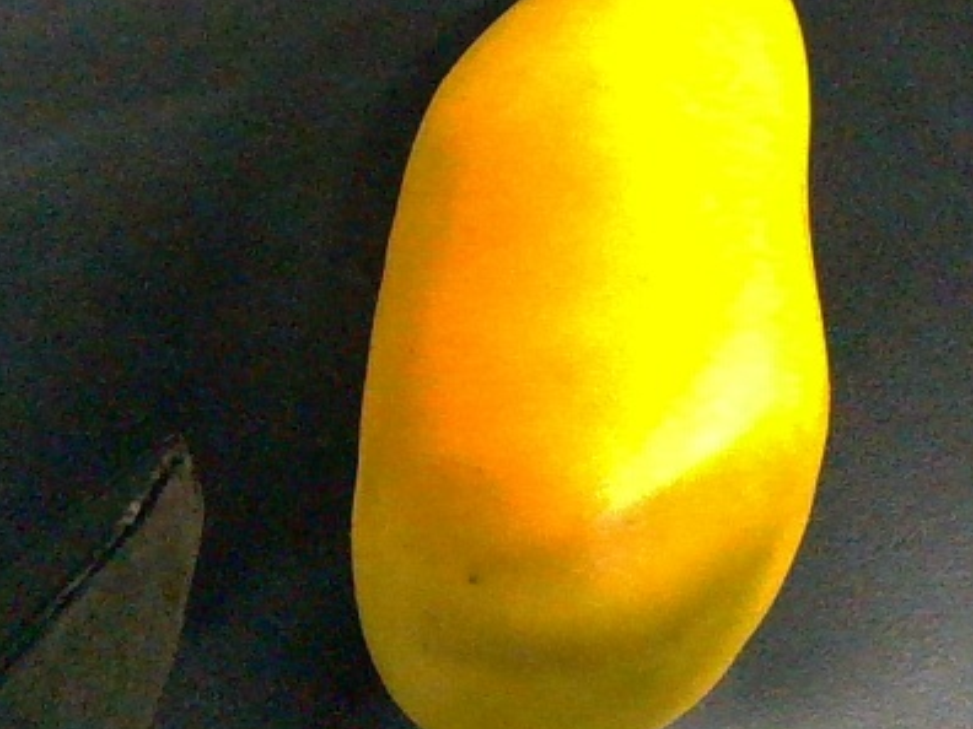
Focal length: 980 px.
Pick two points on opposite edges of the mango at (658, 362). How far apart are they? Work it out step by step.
Actual size ≈ 5.7 cm
Edge pixels: (369, 362), (826, 362)
Apparent size = 826 − 369 = 457 px
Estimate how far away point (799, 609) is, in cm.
14.8
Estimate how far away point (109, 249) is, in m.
0.17
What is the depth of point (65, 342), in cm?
16.1
